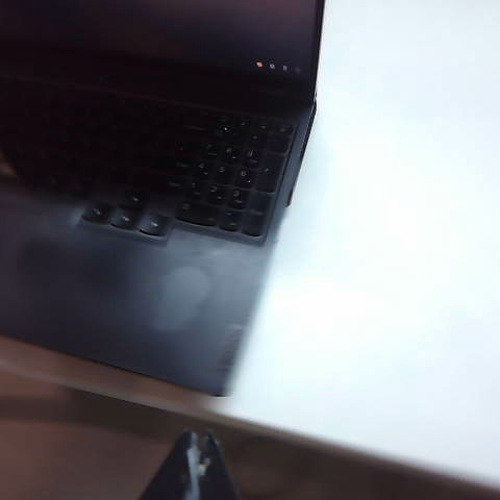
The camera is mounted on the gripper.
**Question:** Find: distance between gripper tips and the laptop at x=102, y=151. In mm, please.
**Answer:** ~294 mm

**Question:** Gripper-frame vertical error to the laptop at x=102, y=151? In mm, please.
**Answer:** 41 mm down

